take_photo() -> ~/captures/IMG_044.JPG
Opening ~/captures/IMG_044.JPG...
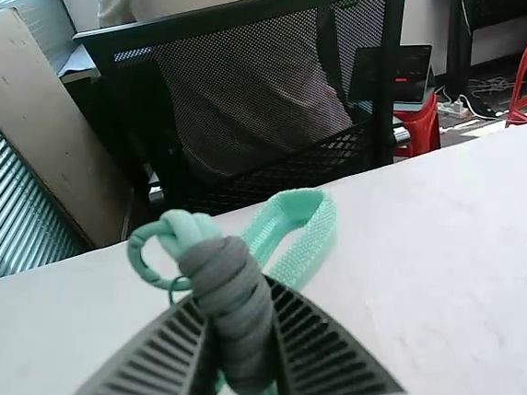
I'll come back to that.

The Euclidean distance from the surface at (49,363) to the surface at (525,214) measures 42 centimetres.
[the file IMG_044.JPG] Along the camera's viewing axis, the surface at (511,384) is 28 centimetres out.
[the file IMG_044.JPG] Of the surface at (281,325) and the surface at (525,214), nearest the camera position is the surface at (281,325).
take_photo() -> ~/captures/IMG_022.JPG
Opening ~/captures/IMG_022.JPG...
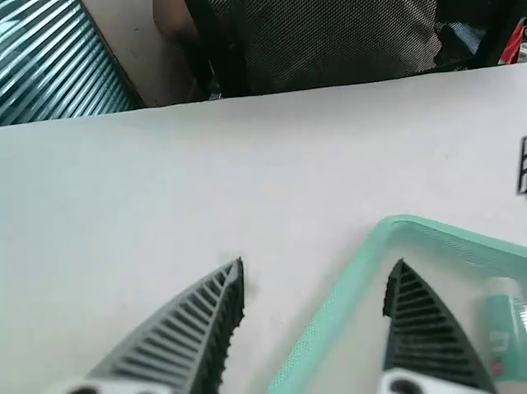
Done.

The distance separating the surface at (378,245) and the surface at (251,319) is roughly 9 centimetres.
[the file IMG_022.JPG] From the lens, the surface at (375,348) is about 20 centimetres away.
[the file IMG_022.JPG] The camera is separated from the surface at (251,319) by 21 centimetres.
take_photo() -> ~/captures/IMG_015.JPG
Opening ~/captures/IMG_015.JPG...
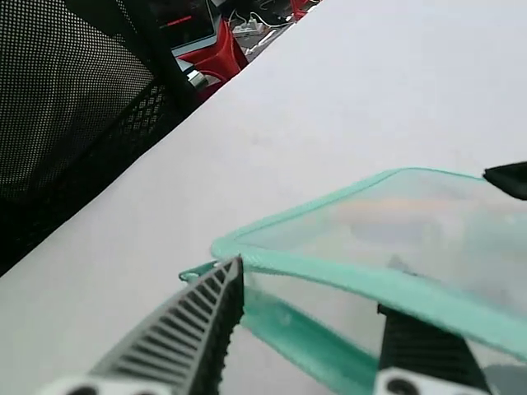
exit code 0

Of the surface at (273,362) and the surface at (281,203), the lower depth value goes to the surface at (273,362).
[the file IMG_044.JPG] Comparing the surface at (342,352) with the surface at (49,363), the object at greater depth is the surface at (49,363).
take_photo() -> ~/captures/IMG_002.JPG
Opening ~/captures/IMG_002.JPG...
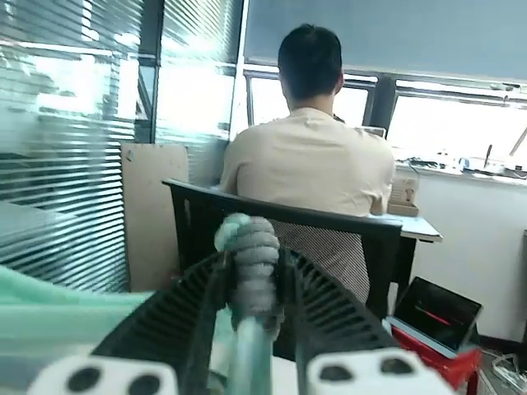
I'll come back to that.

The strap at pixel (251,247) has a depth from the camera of 13 centimetres.
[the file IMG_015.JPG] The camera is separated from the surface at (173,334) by 8 centimetres.
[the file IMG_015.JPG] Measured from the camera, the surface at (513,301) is 17 centimetres away.
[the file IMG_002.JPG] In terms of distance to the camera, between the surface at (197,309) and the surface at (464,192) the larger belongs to the surface at (464,192).
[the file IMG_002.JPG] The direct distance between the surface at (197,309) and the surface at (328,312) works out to 3 centimetres.
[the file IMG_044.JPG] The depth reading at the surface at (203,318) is 11 centimetres.
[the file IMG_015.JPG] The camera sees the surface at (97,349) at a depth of 26 centimetres.
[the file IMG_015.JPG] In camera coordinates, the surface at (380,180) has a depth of 26 centimetres.
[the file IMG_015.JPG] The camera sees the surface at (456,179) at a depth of 23 centimetres.
